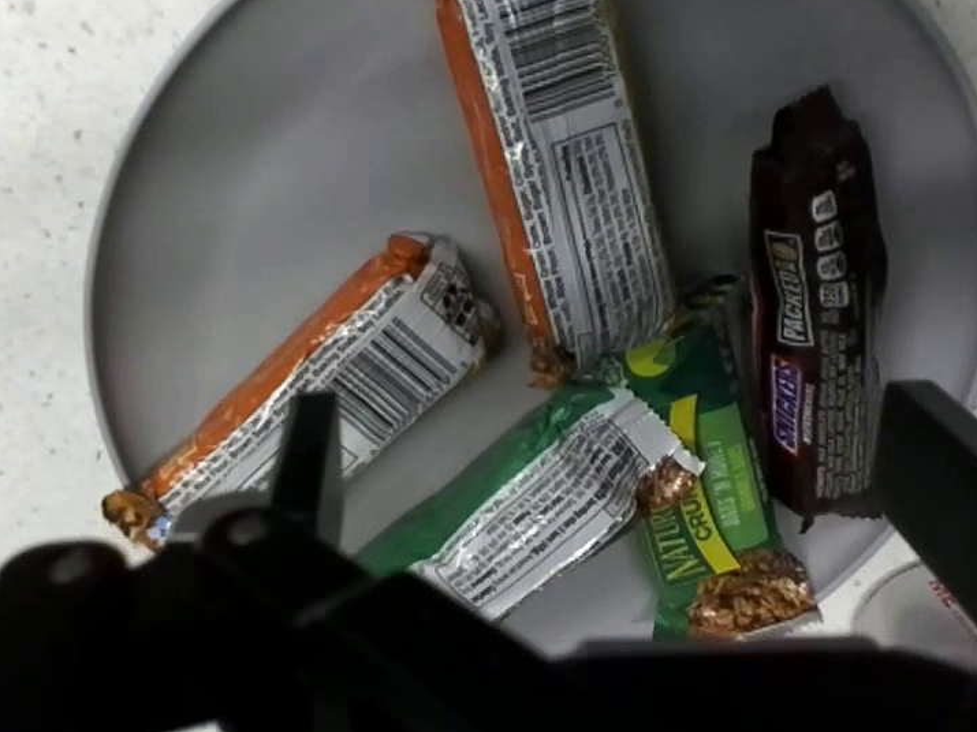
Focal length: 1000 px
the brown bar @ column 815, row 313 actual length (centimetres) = 12.4
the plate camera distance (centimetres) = 27.3
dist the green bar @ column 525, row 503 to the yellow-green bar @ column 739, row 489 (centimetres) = 6.5
